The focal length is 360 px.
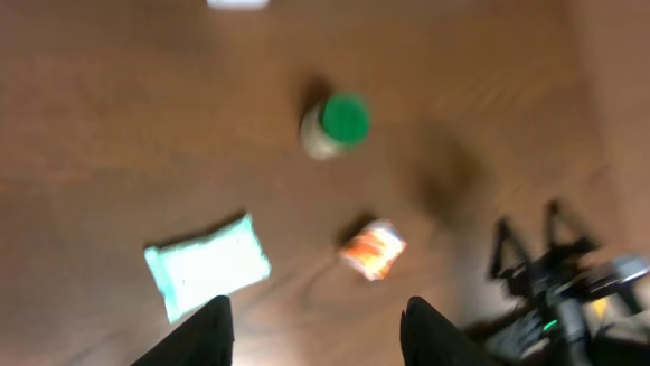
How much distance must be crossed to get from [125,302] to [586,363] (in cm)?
52.7

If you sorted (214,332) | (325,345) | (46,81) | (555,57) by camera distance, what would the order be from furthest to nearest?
(555,57) > (325,345) > (46,81) > (214,332)

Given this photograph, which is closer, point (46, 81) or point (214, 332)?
point (214, 332)

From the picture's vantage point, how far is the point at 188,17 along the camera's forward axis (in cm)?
47.0

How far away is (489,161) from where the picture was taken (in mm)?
676

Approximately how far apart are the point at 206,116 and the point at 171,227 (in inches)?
5.80

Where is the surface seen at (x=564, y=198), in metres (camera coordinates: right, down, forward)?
(0.494, 0.033, 0.759)

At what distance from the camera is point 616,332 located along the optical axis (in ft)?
1.300

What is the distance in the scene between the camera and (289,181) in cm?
50.7

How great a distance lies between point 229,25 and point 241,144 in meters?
0.166

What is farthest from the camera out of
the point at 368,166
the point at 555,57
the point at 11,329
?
the point at 555,57

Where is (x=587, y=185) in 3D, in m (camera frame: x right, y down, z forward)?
(0.568, 0.005, 0.796)

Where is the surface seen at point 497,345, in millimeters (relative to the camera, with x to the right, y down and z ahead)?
(276, 261, 584)

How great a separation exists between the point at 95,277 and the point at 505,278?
0.474 meters

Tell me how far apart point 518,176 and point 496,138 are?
8.8 cm

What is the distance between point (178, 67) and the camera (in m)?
0.459

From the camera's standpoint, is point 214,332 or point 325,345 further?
point 325,345

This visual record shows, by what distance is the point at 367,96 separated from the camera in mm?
576

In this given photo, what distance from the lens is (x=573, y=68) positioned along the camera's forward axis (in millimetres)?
816

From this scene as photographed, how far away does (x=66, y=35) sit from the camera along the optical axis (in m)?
0.409

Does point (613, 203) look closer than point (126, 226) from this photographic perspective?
No

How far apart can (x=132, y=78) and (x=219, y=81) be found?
4.13 inches

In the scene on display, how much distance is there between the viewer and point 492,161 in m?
0.679
